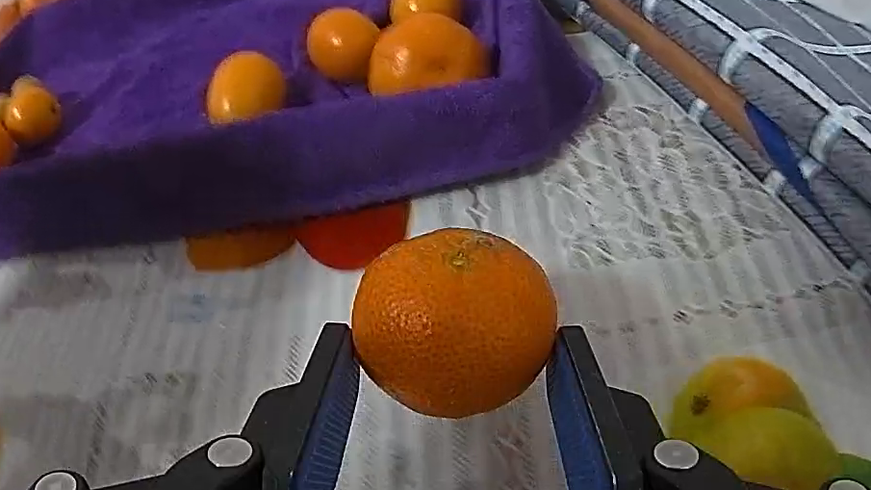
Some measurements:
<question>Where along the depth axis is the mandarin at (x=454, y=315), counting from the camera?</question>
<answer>I'd say 10.3 cm.</answer>
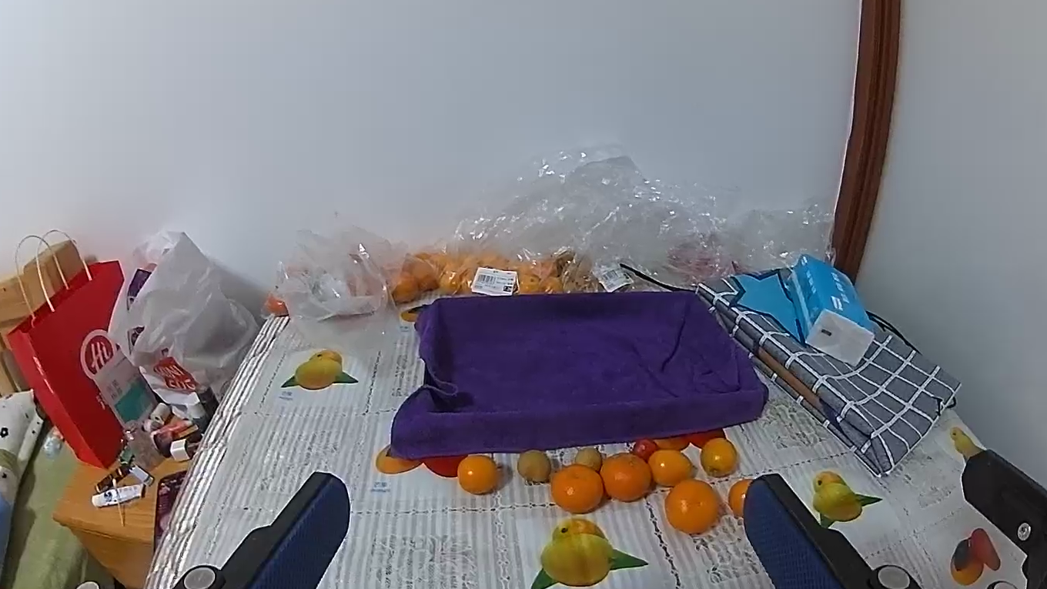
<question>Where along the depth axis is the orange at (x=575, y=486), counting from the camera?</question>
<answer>I'd say 35.1 cm.</answer>
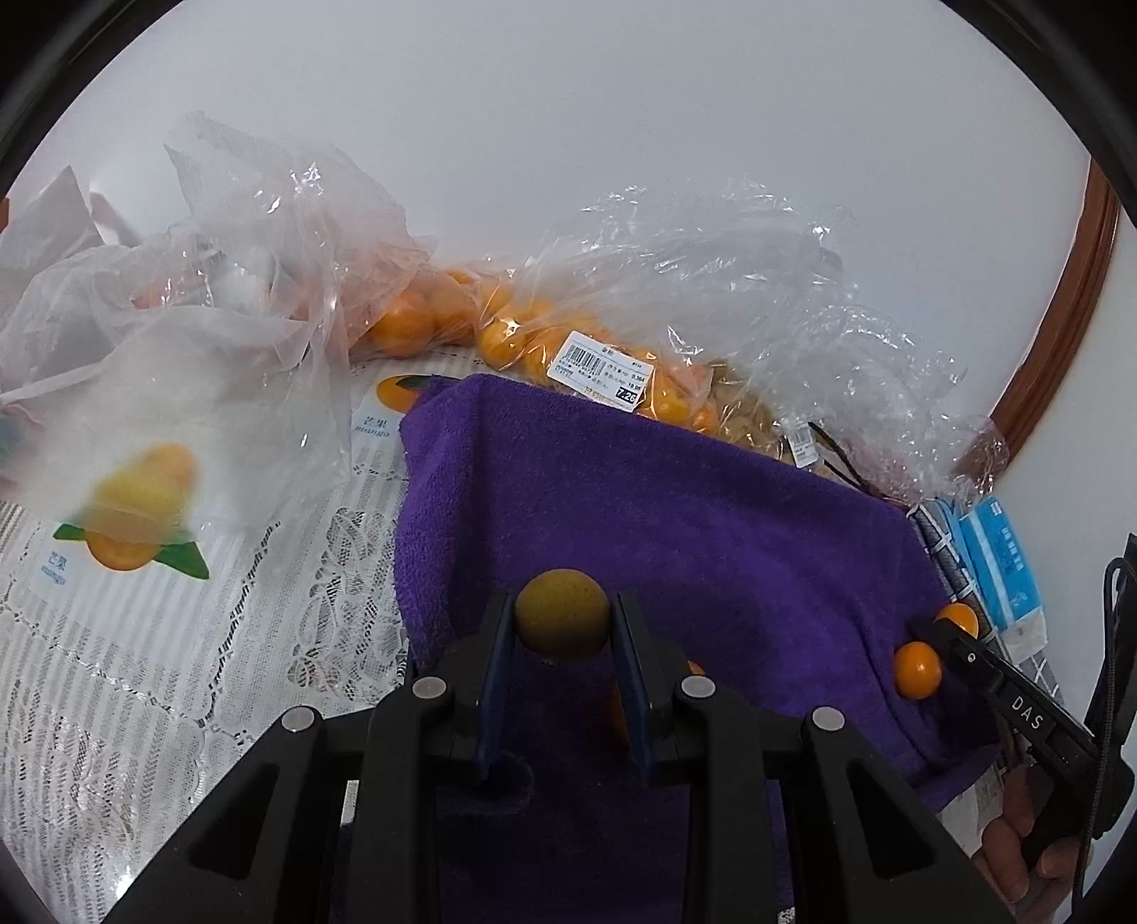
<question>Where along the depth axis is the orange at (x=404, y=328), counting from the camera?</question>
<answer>I'd say 23.0 cm.</answer>
